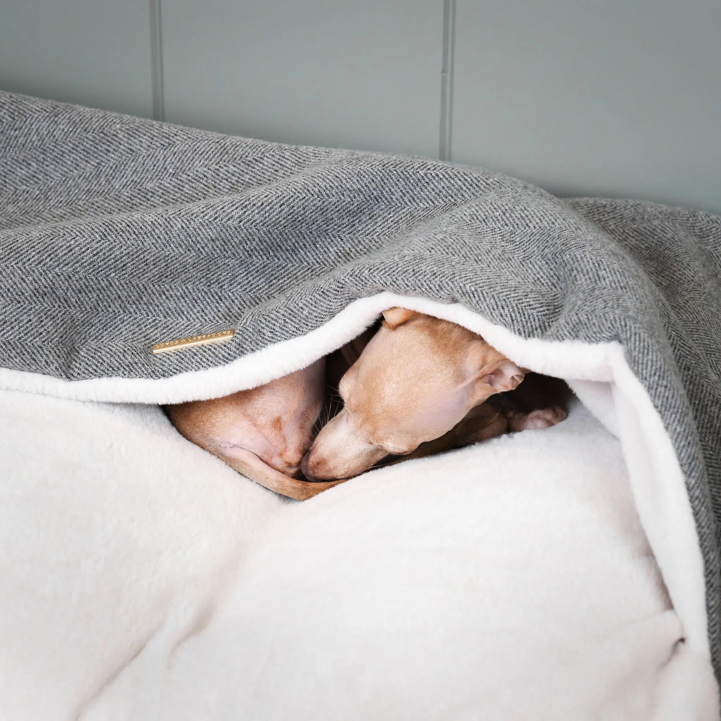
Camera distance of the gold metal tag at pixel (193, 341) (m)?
0.797 meters

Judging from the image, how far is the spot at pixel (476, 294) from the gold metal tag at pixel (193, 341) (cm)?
22.5 centimeters

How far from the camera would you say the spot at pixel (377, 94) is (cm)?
99.6 centimeters

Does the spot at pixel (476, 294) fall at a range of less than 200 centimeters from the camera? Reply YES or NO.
YES

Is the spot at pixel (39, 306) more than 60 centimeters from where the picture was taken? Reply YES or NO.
YES

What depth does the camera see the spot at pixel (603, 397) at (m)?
0.728 meters

